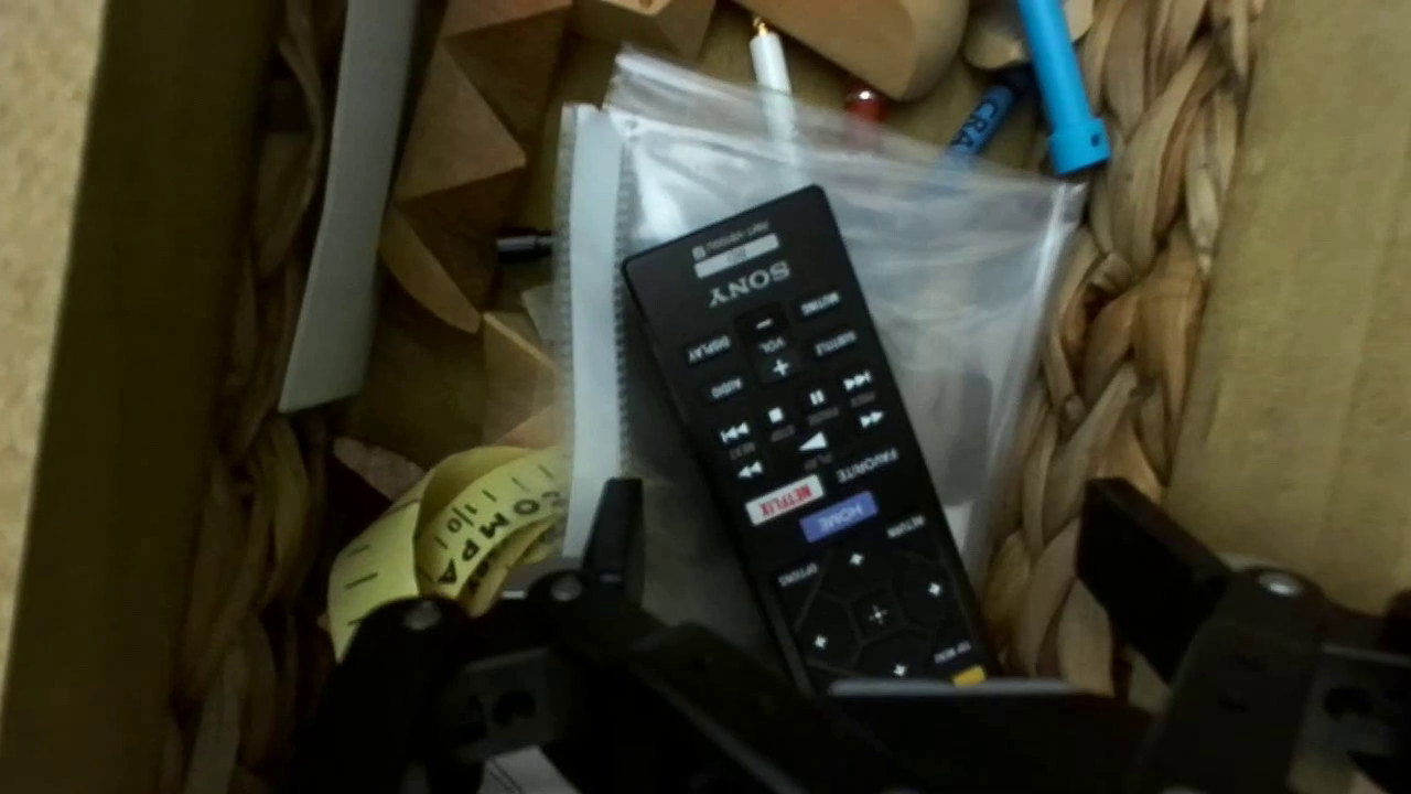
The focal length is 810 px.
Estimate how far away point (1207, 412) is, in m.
0.155
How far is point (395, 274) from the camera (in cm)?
16.7
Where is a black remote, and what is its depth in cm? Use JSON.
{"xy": [746, 293], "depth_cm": 15.8}
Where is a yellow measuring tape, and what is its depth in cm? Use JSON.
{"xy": [467, 525], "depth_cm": 14.4}
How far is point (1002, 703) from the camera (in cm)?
9.4
